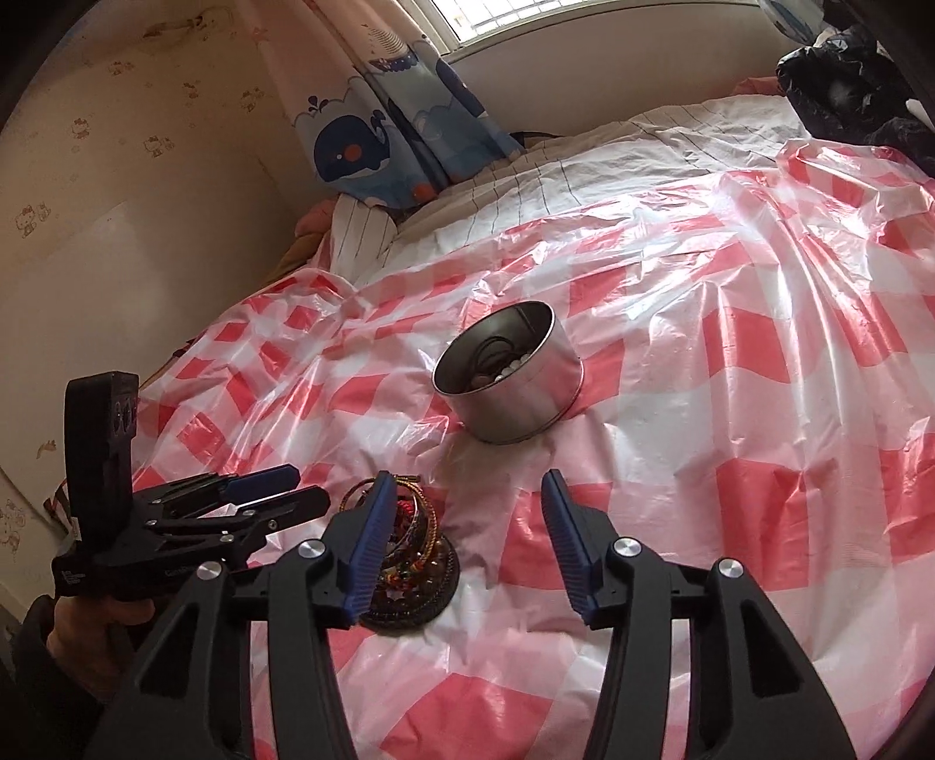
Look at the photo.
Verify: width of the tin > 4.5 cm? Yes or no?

yes

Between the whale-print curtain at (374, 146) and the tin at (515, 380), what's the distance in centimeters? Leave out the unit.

97.8

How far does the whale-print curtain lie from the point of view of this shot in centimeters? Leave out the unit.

82.9

